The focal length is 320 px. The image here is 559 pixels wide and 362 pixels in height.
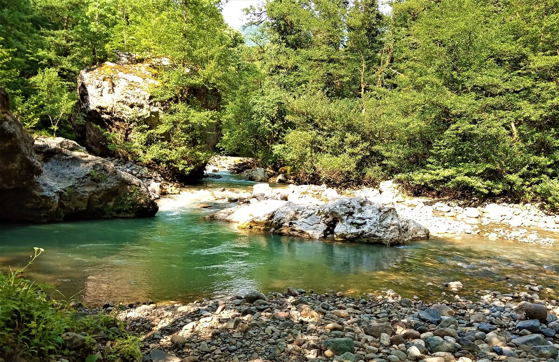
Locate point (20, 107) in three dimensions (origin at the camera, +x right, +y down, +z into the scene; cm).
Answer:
(-1228, -350, 1495)

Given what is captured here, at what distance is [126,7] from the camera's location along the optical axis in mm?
24062

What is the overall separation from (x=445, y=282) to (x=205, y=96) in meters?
17.5

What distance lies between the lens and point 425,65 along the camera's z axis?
67.2ft

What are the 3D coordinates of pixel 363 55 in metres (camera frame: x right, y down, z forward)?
(8.29, -12.44, 31.27)

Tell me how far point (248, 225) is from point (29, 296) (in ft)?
30.0

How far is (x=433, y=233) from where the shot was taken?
12.1 metres

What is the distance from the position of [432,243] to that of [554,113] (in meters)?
10.3

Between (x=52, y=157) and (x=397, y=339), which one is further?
(x=52, y=157)

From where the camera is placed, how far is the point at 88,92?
18188mm

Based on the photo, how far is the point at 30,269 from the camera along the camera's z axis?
635cm

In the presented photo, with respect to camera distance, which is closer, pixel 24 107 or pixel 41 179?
pixel 41 179

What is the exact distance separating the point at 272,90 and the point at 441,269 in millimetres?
22206

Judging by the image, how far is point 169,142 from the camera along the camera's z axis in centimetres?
1875

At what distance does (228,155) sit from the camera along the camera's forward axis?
4022cm

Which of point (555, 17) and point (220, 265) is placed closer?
point (220, 265)

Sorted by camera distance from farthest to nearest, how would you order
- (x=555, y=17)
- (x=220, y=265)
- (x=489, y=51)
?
(x=489, y=51)
(x=555, y=17)
(x=220, y=265)

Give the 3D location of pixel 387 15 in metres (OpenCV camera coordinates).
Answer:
(11.08, -16.95, 32.28)

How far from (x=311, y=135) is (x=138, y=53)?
1271cm

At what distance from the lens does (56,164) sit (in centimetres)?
1116

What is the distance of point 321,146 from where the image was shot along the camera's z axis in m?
22.7

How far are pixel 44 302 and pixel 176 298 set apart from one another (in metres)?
2.85

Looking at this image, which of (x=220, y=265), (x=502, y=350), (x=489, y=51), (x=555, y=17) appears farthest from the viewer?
(x=489, y=51)
